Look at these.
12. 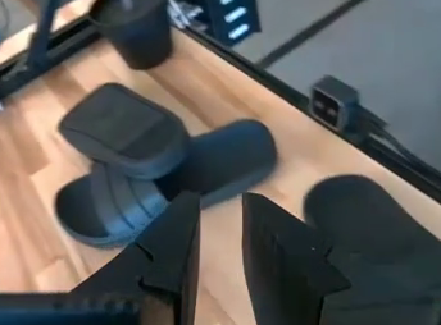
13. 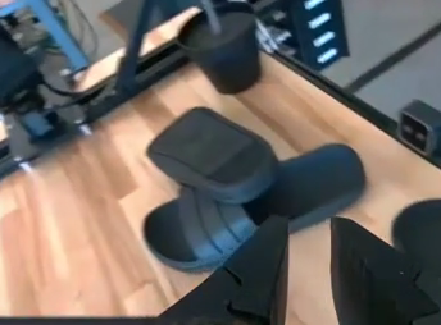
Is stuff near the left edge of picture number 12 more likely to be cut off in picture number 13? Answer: No
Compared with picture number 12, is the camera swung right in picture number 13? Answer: No
